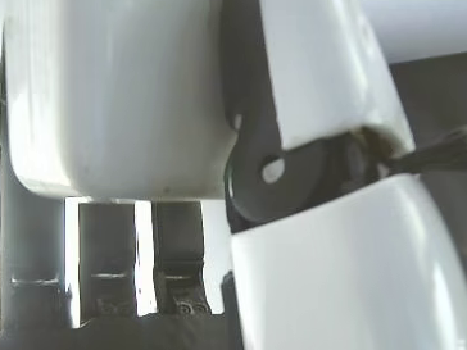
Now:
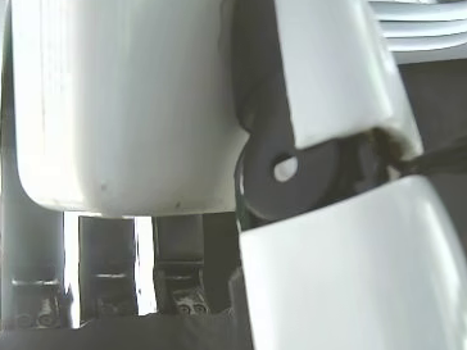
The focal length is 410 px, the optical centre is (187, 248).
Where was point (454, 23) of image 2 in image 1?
out of view
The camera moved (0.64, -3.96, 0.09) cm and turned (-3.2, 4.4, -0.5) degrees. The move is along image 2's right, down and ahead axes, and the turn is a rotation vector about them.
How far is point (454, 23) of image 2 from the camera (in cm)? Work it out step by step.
In image 1: out of view, so can't triangulate
Depth by eye ≈ 20.0 cm
